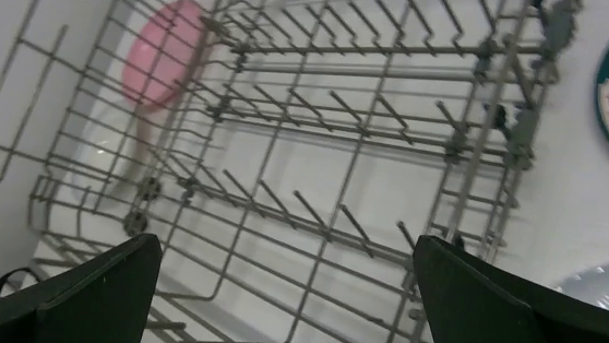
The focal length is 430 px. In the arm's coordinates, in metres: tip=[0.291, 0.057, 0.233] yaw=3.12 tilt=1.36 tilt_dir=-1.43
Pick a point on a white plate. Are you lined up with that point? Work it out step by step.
White plate: at (604, 286)
Going straight down, the gripper lands at: (472, 324)
Error right in the image ≈ 0.089 m
Error up in the image ≈ 0.015 m
Image right, in the arm's axes = (cos(yaw), sin(yaw)) = (cos(3.12), sin(3.12)) = (-1.000, 0.022)
Image up, in the arm's axes = (-sin(yaw), cos(yaw)) = (-0.022, -1.000)
Move = error right × image right + error up × image up = 0.089 × (-1.000, 0.022) + 0.015 × (-0.022, -1.000) = (-0.089, -0.013) m
New position = tip + move = (0.291, 0.057) + (-0.089, -0.013) = (0.202, 0.044) m
Length of the move = √((-0.089)² + (-0.013)²) = 0.090 m
Lined up (within 0.02 m)? 0.090 ≥ 0.02, so no
